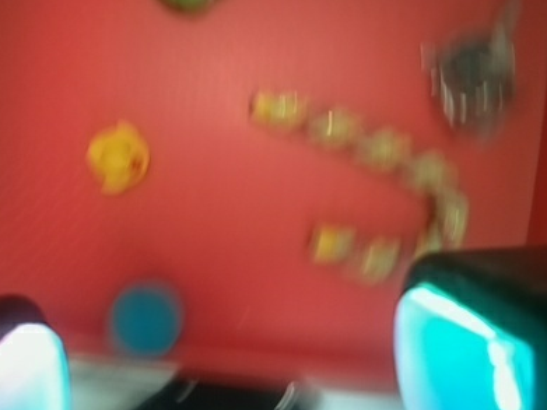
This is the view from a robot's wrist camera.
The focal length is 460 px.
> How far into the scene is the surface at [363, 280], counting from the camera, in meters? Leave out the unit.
0.291
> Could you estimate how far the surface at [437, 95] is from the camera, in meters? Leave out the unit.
0.281
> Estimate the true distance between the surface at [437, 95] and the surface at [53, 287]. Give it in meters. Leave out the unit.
0.259
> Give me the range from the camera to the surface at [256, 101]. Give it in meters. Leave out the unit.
0.271
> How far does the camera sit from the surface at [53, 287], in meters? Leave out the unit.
0.271
